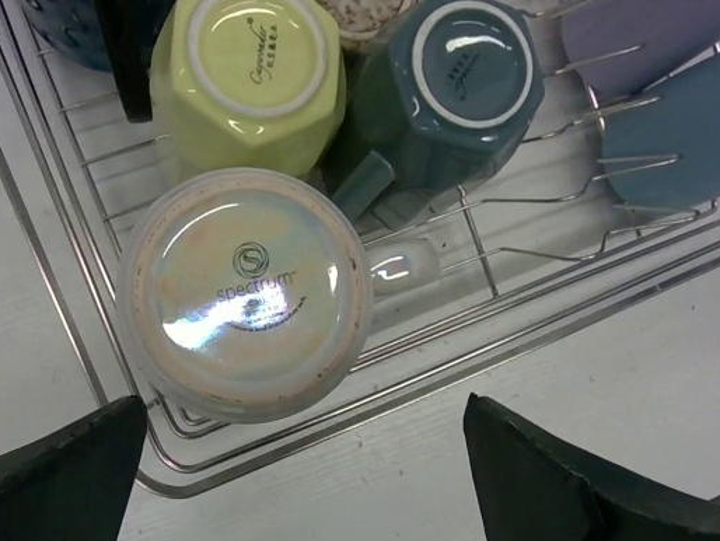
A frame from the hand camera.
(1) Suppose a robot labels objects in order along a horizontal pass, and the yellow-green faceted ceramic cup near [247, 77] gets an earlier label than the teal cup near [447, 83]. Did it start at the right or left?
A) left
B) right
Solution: A
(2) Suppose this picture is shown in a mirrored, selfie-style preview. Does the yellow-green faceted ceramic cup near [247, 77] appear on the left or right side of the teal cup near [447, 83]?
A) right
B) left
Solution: A
